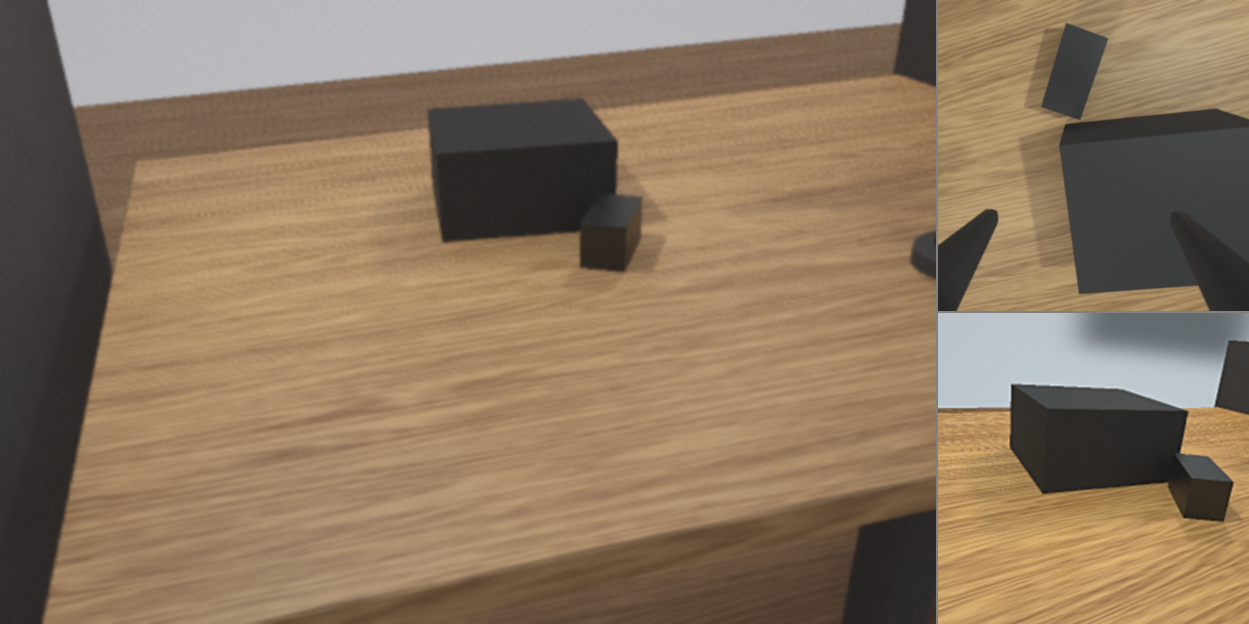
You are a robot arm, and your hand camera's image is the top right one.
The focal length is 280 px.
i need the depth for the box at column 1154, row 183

27.2 cm

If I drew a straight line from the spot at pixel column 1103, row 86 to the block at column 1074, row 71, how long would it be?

6.1 cm

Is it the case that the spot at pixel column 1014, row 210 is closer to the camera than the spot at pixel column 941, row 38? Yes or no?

no

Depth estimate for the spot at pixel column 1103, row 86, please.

33.9 cm

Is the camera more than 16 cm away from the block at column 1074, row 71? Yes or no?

yes

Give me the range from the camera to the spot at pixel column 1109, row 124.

32.0 cm

